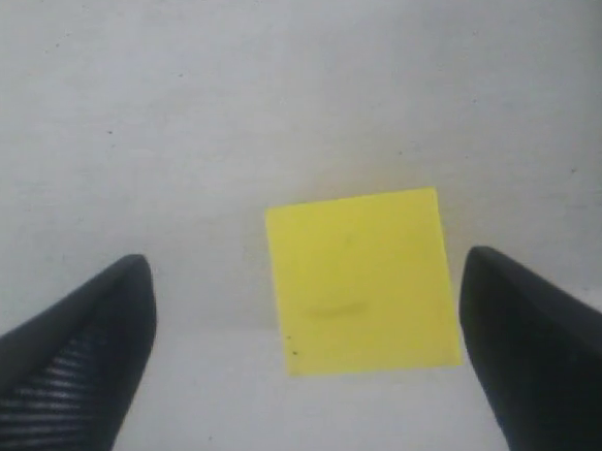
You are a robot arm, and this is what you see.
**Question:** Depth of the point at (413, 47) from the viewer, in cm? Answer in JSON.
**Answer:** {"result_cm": 22.7}

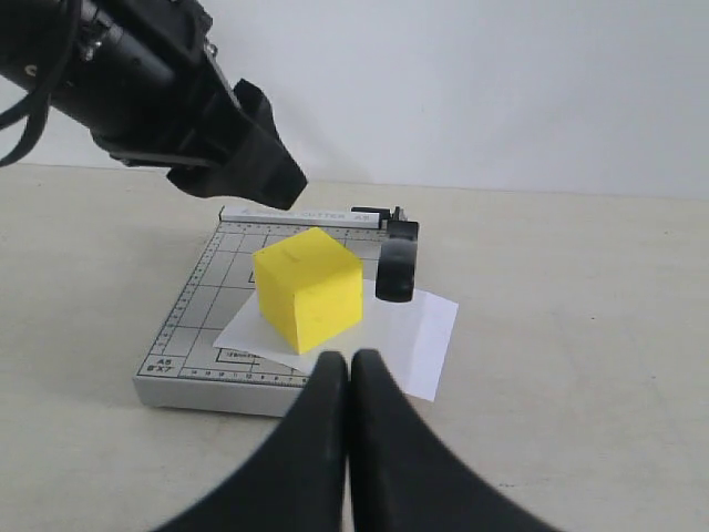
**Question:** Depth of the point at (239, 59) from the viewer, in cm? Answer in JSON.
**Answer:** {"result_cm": 63.2}

